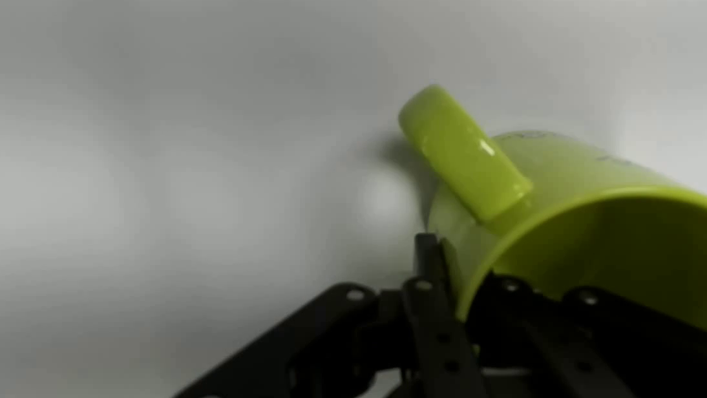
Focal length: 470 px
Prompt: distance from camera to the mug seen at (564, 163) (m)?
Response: 0.149 m

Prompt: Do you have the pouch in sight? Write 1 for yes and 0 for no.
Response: 0

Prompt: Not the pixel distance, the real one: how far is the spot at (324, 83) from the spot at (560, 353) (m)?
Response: 0.152 m

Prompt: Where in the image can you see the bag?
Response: not visible

